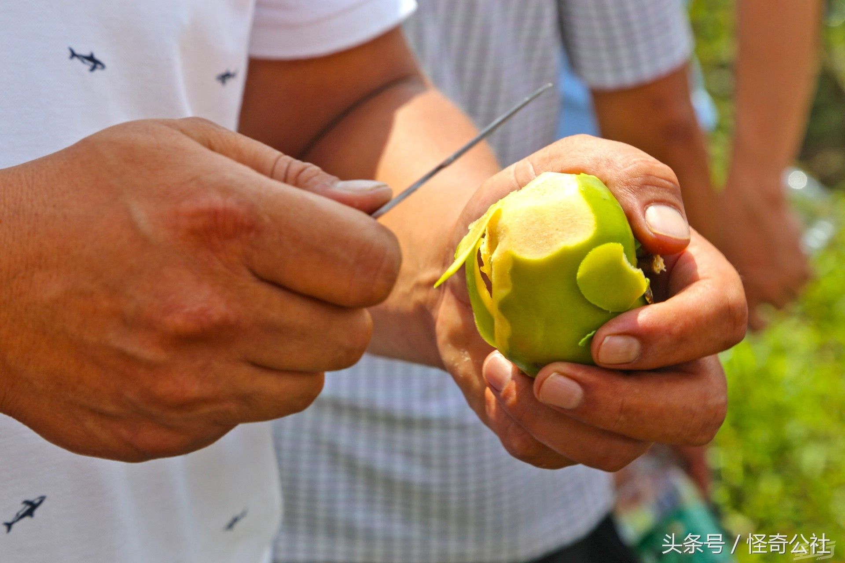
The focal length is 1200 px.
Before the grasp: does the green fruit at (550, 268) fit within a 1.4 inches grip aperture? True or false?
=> false
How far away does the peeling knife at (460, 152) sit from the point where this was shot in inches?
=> 16.8 inches
